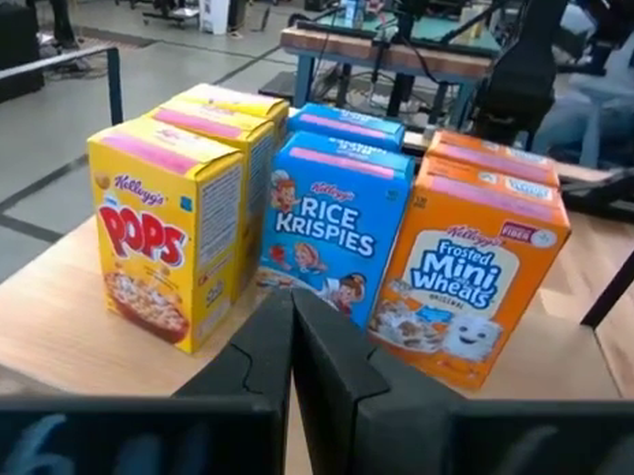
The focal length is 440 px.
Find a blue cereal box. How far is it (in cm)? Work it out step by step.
Location: (340, 182)
Opposite edges: (268, 208), (392, 243)
Size in pixels = √((392 - 268)² + (243 - 208)²) = 129 px
True size ≈ 7.0 cm
Depth = focal length × true size / size in pixels = 440 × 7.0 / 129 = 23.9 cm
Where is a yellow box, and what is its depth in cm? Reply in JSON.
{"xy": [243, 131], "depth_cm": 25.1}
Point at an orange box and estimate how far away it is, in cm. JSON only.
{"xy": [487, 227], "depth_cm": 21.3}
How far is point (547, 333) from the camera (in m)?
0.316
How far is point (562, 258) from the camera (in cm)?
48.4
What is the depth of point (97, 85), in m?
3.588
